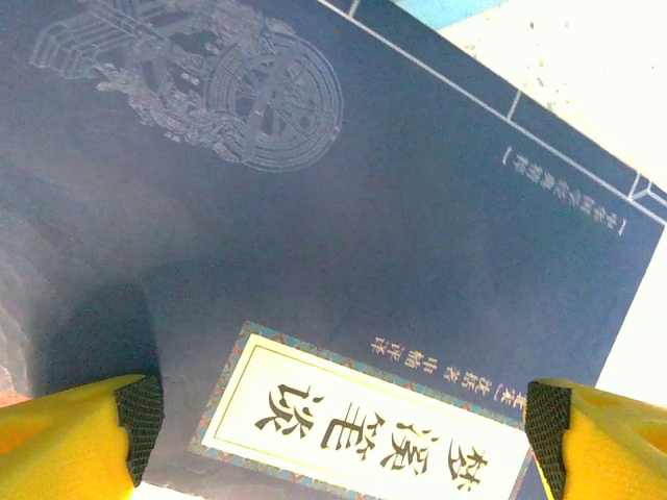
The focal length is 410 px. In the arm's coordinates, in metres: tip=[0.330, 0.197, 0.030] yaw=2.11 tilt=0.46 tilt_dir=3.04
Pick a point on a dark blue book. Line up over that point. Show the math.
Dark blue book: pixel (313, 208)
Spot straight below the gripper: (322, 371)
Offset right in the picture ≈ -0.002 m
Offset up in the picture ≈ 0.043 m
Picture right, in the arm's axes = (cos(yaw), sin(yaw)) = (cos(2.11), sin(2.11)) = (-0.513, 0.858)
Picture up, in the arm's axes = (-sin(yaw), cos(yaw)) = (-0.858, -0.513)
Move = offset right * picture right + offset up * picture up = -0.002 * (-0.513, 0.858) + 0.043 * (-0.858, -0.513) = (-0.036, -0.024) m
New position = tip + move = (0.330, 0.197) + (-0.036, -0.024) = (0.294, 0.173) m
Distance to move = sqrt((-0.036)^2 + (-0.024)^2) = 0.043 m
Already lined up (within 0.02 m)? 0.043 >= 0.02, so no
